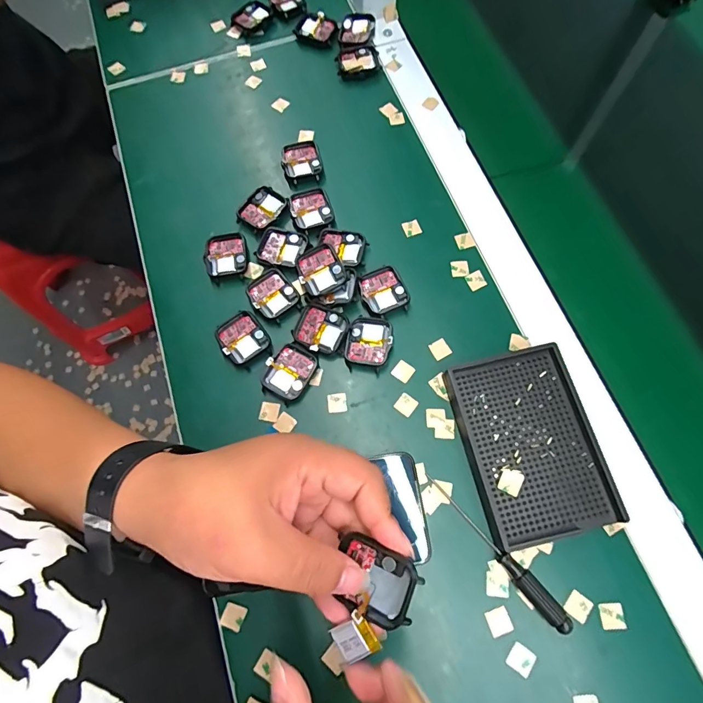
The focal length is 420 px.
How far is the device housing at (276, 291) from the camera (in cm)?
37.3
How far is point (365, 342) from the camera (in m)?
0.350
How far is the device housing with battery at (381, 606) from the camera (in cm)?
21.4
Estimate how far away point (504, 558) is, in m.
0.295
